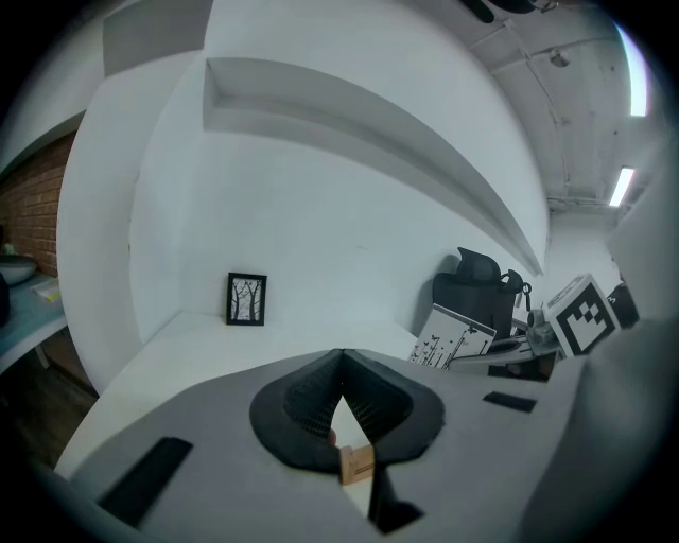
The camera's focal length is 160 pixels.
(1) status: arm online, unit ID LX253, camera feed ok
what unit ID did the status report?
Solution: LX253
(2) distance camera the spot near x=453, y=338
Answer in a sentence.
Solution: In this image, the depth of the spot near x=453, y=338 is roughly 17.5 cm.
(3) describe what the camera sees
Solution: A fisheye view past dark gripper fingers shows a white surface against a white wall, with a small framed tree picture, a cluster of items including a black bag-like object, and a cube with a black-and-white marker on the right.
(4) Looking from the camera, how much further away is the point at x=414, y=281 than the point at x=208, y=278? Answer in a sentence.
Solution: The distance from the camera to the point at x=414, y=281 minus the distance to the point at x=208, y=278 comes out to 27.6 cm.
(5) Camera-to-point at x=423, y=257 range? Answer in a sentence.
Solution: The scene depth at the point at x=423, y=257 is 66.7 cm.
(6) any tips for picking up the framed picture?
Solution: Grip it gently by the edges of the frame and avoid pressing on the picture face.
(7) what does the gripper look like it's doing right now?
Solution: Holding or reaching for a small wooden-looking piece
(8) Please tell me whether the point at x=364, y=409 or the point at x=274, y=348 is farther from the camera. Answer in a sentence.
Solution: Between the point at x=274, y=348 and the point at x=364, y=409, the one that lies farther from the camera is the point at x=274, y=348.
